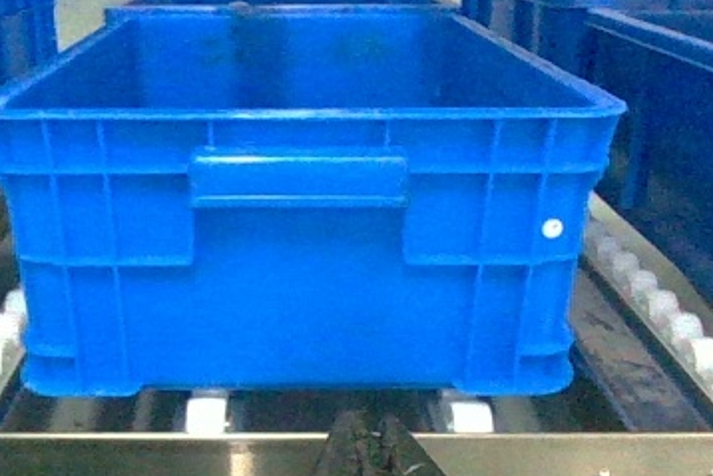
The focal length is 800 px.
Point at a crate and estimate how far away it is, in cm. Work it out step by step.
Location: (287, 196)
Edge pixels: (9, 202), (586, 200)
Size in pixels = sqrt((586 - 9)^2 + (202 - 200)^2) = 577 px
Actual size: about 28.9 cm
Distance = focal length * actual size / size in pixels = 800 * 28.9 / 577 = 40.1 cm
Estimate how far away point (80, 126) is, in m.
0.38
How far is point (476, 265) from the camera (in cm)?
40.1
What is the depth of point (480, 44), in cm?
61.5
